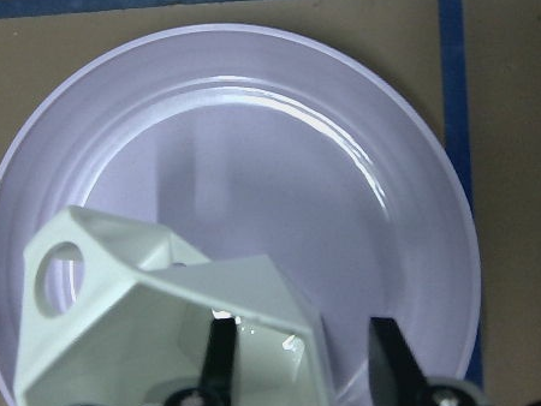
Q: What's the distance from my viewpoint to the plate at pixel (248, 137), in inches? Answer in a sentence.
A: It's about 9.3 inches away.
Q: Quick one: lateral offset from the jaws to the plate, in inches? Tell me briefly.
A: Probably 0.8 inches left.
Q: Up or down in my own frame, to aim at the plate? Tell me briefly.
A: Up, toward the plate.
